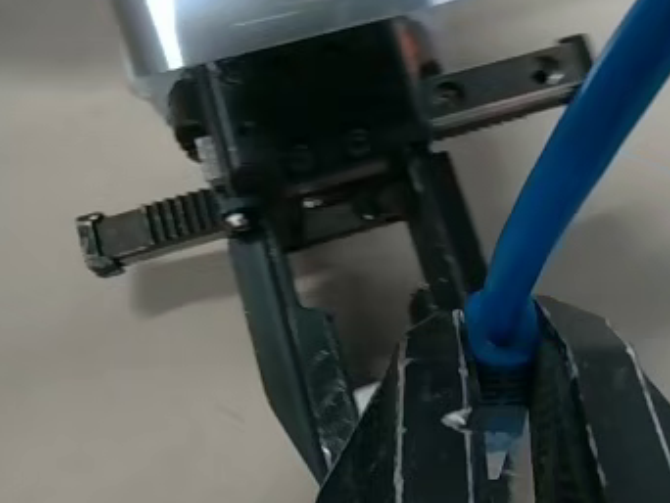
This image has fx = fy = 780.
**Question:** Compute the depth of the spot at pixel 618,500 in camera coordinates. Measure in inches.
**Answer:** 2.4 inches

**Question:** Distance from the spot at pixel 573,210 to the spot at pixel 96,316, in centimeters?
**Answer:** 12.5 centimeters

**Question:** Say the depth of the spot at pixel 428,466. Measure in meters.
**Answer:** 0.066 meters

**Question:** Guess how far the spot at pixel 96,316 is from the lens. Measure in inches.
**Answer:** 6.7 inches

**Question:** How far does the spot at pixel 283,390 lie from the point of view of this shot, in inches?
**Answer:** 5.3 inches

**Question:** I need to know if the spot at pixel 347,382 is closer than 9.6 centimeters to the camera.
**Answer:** nope

